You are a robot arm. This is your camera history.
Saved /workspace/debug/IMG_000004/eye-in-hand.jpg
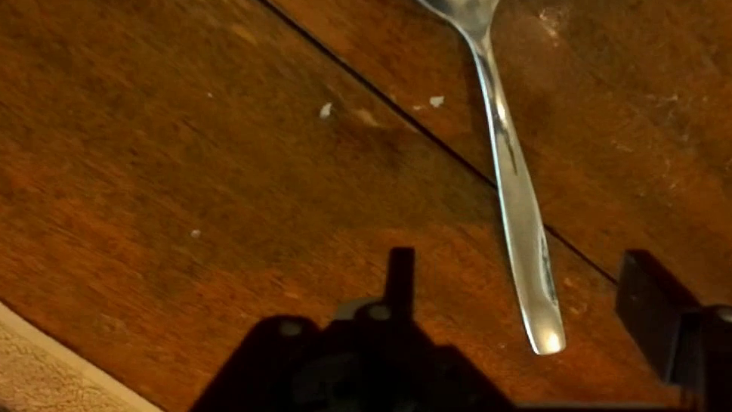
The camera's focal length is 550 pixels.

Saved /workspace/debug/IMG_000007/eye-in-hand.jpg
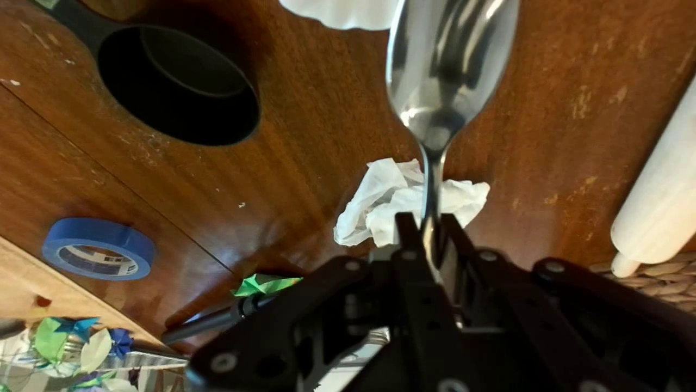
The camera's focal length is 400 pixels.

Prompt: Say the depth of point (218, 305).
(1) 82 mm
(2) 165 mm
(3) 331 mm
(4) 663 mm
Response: 4

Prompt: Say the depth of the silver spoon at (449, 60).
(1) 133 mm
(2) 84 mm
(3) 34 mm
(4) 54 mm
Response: 1

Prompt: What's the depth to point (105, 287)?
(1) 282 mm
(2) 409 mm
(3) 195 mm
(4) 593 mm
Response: 4

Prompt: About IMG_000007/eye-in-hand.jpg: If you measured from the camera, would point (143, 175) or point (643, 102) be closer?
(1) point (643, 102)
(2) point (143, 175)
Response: 1

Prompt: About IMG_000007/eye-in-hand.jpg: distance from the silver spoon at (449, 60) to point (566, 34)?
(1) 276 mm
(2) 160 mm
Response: 2

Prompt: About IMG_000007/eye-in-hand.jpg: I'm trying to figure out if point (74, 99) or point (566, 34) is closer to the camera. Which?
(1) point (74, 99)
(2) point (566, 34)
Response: 2

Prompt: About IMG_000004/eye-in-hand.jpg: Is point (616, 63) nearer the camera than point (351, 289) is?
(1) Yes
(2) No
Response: 1

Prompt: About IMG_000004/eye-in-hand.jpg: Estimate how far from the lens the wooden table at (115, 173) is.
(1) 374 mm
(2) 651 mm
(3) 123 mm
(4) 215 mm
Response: 4

